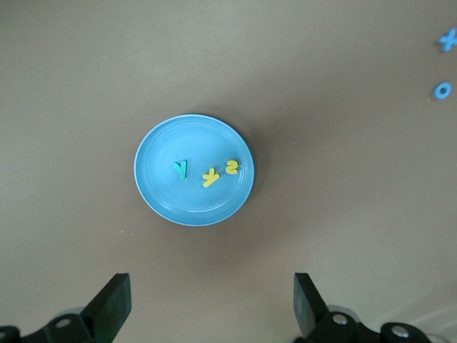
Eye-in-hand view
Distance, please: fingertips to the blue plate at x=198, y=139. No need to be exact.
32cm
